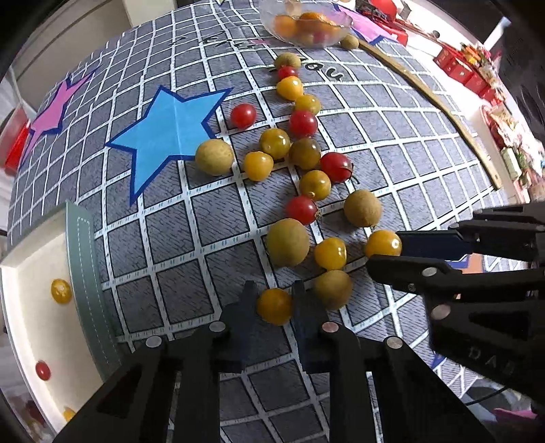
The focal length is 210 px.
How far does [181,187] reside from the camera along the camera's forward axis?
13.6cm

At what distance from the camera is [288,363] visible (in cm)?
11.7

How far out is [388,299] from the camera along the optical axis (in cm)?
13.0

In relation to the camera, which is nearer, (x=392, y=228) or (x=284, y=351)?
(x=284, y=351)

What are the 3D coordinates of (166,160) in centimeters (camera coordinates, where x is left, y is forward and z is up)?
(8.4, 14.0, 5.5)

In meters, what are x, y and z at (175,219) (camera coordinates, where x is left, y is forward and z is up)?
(0.067, 0.132, 0.008)

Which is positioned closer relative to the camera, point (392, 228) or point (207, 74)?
point (392, 228)

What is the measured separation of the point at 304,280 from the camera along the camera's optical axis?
0.426 ft

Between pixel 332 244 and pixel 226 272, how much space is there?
0.220ft

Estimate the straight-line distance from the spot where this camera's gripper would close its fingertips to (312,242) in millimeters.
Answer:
37

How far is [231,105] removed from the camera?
0.507 feet

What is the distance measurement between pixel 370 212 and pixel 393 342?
0.265ft

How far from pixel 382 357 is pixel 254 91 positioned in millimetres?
208

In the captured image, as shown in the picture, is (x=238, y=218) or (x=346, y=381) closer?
(x=346, y=381)

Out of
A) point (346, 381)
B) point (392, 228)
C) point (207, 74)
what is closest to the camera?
point (346, 381)

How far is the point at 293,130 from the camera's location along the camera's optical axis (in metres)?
0.141

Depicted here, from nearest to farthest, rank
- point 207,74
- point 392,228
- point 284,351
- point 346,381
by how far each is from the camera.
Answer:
point 346,381 → point 284,351 → point 392,228 → point 207,74

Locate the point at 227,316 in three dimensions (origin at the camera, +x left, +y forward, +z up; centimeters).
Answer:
(2.1, 8.6, -3.8)

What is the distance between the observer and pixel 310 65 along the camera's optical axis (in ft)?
0.568

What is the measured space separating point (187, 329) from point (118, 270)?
2.67 inches

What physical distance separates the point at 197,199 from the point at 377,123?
0.564 ft

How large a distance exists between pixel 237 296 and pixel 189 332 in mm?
41

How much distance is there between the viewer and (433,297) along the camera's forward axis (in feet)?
0.207

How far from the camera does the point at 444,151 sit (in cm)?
16.5

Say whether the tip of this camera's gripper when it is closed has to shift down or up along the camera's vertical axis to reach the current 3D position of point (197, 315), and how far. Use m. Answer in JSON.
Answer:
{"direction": "down", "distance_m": 0.019}

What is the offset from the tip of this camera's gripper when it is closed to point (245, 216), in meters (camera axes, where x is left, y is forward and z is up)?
(0.018, 0.004, 0.044)

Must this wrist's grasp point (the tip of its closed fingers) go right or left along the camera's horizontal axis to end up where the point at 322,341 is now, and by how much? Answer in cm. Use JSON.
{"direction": "right", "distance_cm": 1.9}
